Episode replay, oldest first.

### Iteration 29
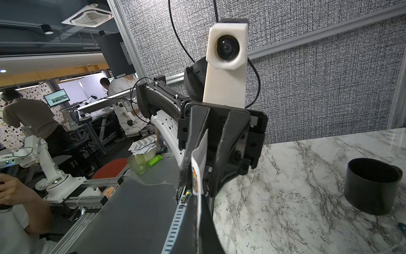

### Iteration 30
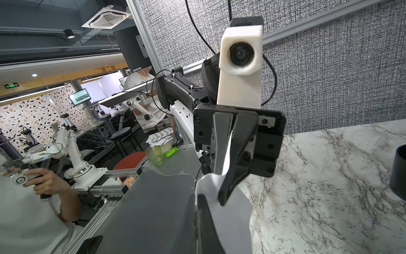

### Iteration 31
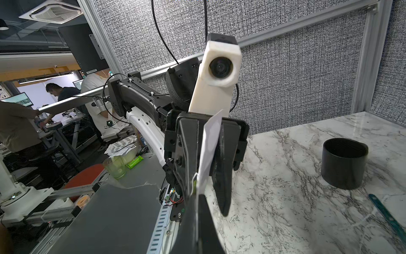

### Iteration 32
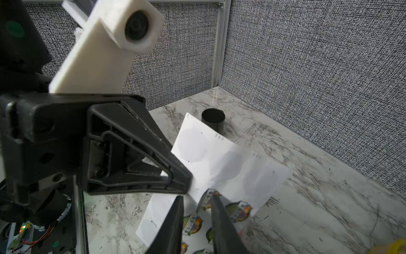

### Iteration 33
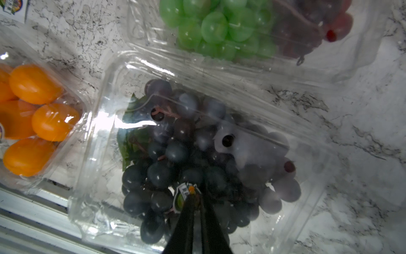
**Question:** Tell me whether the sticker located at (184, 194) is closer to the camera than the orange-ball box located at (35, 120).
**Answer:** yes

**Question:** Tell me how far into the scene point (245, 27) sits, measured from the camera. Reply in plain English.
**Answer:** 9.7 cm, roughly.

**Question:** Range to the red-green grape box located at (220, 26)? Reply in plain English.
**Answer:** Its depth is about 9.5 cm.

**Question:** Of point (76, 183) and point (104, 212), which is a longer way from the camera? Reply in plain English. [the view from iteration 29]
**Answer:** My answer is point (76, 183).

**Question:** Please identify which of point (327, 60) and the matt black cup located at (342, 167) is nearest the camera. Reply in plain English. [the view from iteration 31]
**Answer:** The closer one is the matt black cup located at (342, 167).

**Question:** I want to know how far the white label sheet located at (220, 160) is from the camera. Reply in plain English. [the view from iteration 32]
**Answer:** Depth: 8.8 cm.

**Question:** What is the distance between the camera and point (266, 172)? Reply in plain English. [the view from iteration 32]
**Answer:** Around 8.7 cm.

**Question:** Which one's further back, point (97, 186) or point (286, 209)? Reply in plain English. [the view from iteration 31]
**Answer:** That would be point (97, 186).

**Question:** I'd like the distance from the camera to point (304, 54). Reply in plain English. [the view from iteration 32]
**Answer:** It's 50.7 cm away.

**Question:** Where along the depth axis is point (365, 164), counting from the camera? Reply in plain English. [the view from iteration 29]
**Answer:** Approximately 37.6 cm.

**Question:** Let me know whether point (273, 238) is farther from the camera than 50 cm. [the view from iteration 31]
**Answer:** no

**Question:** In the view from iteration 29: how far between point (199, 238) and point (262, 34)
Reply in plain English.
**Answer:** Roughly 70.3 cm in a straight line.

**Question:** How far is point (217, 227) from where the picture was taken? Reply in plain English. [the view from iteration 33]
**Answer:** Close to 6.6 cm.

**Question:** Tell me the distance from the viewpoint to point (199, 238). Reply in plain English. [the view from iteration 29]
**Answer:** It's about 6.0 cm away.

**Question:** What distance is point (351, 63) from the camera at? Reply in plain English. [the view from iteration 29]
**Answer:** Close to 55.7 cm.

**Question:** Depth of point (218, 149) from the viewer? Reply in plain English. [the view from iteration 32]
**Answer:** I'd estimate 8.8 cm.

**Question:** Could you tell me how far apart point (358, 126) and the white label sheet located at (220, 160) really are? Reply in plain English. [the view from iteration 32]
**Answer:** About 61.2 cm.

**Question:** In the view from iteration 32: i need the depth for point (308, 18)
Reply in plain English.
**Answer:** Around 46.6 cm.

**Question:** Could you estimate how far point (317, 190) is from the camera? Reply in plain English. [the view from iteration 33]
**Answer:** It's roughly 18.9 cm from the lens.

